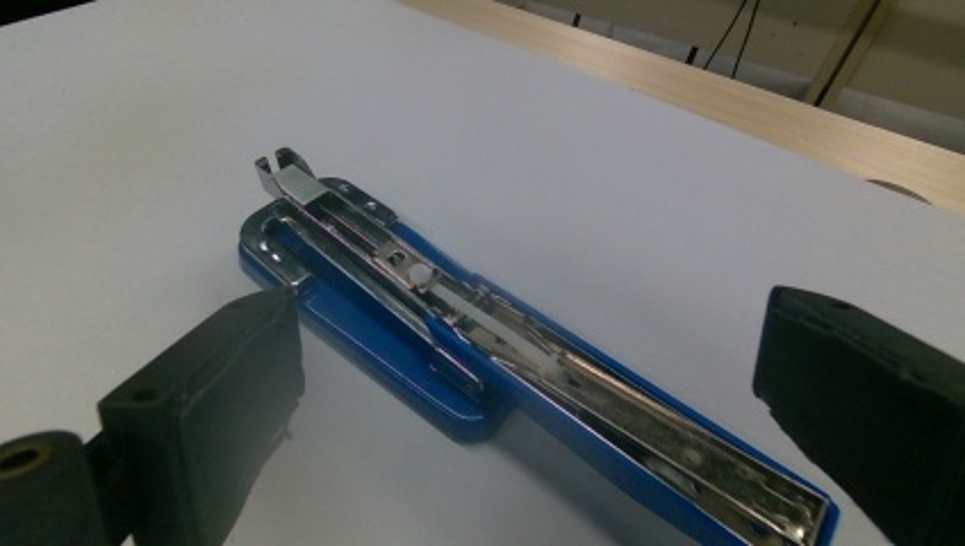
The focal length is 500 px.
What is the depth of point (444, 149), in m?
0.263
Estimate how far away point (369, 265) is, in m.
0.169
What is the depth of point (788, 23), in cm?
112.0
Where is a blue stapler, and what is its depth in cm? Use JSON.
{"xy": [467, 353], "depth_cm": 15.0}
